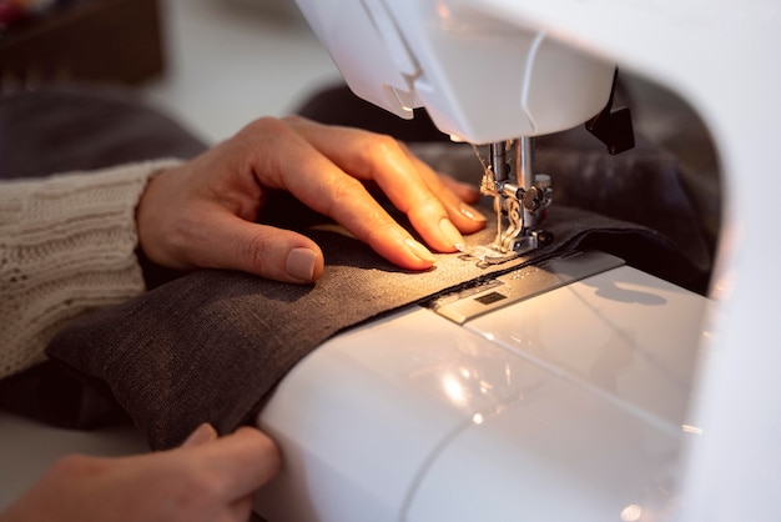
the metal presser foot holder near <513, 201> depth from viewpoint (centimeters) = 58
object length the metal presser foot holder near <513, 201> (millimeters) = 46
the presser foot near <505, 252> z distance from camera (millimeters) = 592
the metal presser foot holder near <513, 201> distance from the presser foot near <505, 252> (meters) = 0.02
